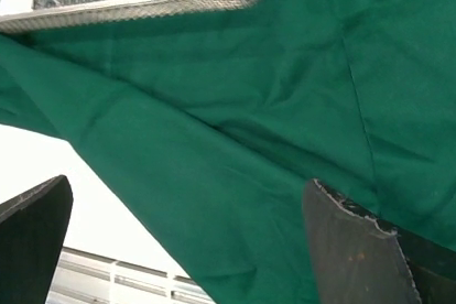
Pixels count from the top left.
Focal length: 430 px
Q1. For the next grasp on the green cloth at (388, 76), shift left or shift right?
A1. right

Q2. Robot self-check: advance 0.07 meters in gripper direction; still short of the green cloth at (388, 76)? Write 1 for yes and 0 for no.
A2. 1

